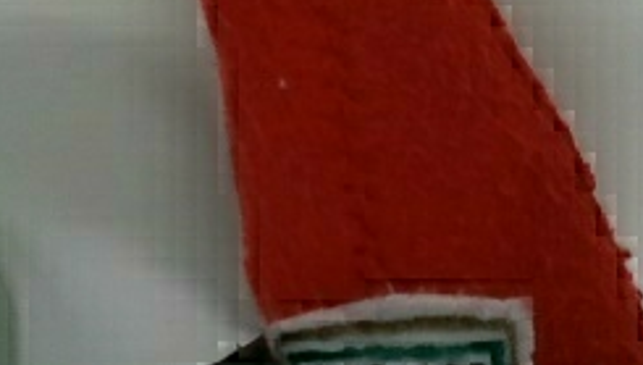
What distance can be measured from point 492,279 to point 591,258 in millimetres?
20

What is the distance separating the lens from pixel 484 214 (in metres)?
0.145

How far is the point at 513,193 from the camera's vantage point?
146 mm

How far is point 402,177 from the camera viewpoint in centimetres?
14.5

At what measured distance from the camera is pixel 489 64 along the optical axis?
0.152 metres

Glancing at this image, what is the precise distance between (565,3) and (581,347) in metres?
0.069

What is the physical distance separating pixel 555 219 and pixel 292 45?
0.057 meters

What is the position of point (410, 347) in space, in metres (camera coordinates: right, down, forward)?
(0.015, 0.028, 0.137)

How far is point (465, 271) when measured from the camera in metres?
0.142

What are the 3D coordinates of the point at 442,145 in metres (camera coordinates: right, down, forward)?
(0.022, -0.007, 0.147)

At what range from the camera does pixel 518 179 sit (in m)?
0.147

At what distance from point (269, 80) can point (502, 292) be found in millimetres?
56

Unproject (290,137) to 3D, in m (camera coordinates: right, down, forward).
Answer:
(-0.006, -0.008, 0.146)

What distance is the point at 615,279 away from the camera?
0.485 ft

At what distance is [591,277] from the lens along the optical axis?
146 mm

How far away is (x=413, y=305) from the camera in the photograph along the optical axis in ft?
0.456

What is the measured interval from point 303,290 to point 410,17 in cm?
5.3
